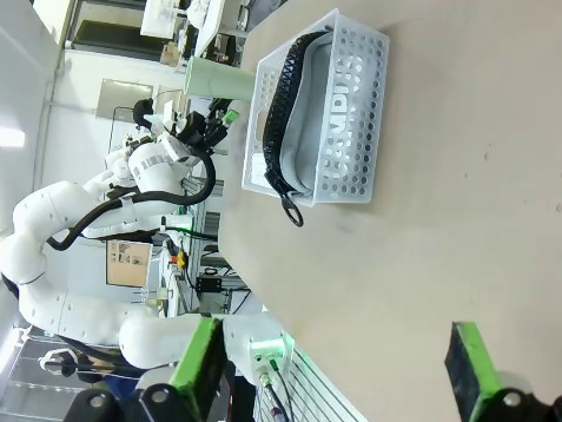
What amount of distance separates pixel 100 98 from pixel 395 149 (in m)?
5.488

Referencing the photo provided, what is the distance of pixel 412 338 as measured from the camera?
0.372 metres

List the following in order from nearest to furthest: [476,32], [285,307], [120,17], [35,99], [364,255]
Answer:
1. [476,32]
2. [364,255]
3. [285,307]
4. [35,99]
5. [120,17]

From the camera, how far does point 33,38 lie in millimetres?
3710

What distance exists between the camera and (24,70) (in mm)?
3677

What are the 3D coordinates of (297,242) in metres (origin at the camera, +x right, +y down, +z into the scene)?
(0.025, 0.048, 0.650)

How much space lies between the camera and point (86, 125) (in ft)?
16.765

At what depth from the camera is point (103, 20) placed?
486.3 cm

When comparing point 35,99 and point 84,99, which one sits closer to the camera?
point 35,99

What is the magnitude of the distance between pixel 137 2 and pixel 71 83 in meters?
1.340

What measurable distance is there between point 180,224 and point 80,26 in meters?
3.965

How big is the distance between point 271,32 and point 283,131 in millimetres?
510

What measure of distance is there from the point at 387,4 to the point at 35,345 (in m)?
5.269

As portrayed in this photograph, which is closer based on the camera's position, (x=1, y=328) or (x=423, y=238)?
(x=423, y=238)

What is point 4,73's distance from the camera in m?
3.146

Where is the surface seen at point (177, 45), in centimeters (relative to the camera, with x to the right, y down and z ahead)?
(-131.0, -203.6, 491.8)

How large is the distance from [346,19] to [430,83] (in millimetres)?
117

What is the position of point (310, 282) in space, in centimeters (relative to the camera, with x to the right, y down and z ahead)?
(4.1, 10.1, 59.5)

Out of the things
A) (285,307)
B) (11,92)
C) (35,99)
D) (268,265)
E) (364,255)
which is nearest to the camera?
(364,255)

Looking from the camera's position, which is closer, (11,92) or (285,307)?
(285,307)

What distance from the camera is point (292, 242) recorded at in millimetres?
664

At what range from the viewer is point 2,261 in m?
0.759

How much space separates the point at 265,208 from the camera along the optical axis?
31.58 inches
